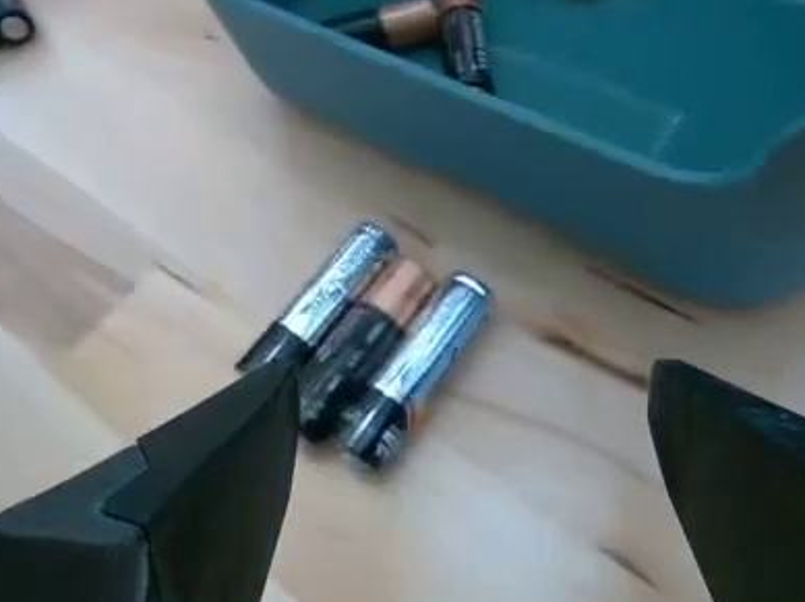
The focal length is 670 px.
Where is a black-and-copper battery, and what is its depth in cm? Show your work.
Position in the image: (365, 338)
Opposite edges: (331, 329), (382, 365)
Apparent size = sqrt((382 - 331)**2 + (365 - 329)**2) = 62 px
True size ~ 1.5 cm
Distance from the camera = focal length * true size / apparent size = 670 * 1.5 / 62 = 16.2 cm
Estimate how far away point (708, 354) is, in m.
0.152
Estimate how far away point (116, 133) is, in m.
0.219
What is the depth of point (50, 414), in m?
0.166
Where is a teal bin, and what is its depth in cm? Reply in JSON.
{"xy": [746, 100], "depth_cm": 18.6}
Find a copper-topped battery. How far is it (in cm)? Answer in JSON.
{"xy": [396, 25], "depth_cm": 20.8}
